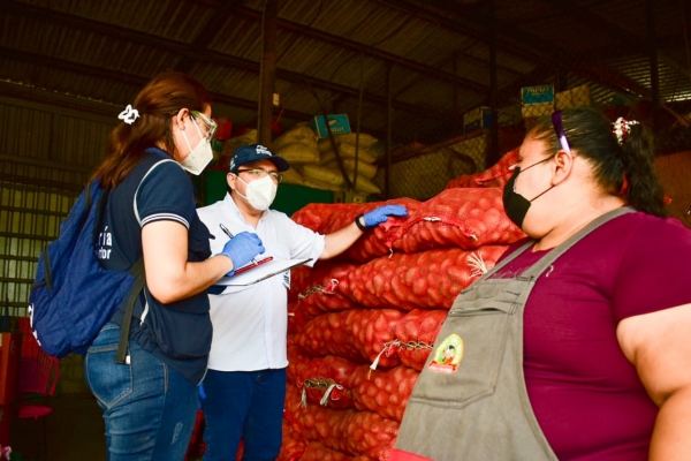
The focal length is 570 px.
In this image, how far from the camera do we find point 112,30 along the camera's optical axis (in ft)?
15.7

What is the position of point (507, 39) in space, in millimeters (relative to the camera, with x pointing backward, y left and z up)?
(-5691, -1612, 1899)

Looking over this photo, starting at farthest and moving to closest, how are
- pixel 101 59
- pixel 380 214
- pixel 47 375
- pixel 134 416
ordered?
pixel 101 59 > pixel 47 375 > pixel 380 214 > pixel 134 416

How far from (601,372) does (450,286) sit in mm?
1100

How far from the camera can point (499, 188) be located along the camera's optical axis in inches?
88.0

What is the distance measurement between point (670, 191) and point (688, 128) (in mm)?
380

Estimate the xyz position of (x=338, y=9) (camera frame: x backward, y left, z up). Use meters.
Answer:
(-4.86, 0.06, 1.88)

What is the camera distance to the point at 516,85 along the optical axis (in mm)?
5918

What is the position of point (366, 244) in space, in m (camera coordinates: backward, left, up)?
(-2.54, -0.09, -0.06)

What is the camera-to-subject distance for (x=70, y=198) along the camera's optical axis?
6242 millimetres

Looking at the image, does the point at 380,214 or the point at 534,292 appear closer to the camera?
the point at 534,292

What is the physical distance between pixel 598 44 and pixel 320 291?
15.5 feet

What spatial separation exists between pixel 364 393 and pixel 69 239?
1.32 meters

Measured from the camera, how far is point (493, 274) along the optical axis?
127 cm

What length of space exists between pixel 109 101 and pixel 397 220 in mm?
4786

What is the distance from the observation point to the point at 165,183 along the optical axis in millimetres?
1496

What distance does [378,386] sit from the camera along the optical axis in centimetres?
229

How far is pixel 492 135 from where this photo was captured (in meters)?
4.66

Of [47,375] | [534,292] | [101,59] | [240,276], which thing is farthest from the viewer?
[101,59]

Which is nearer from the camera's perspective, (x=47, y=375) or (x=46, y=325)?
(x=46, y=325)

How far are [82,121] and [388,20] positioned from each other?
343 centimetres

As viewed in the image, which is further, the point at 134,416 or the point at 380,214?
the point at 380,214

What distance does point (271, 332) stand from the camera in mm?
2363
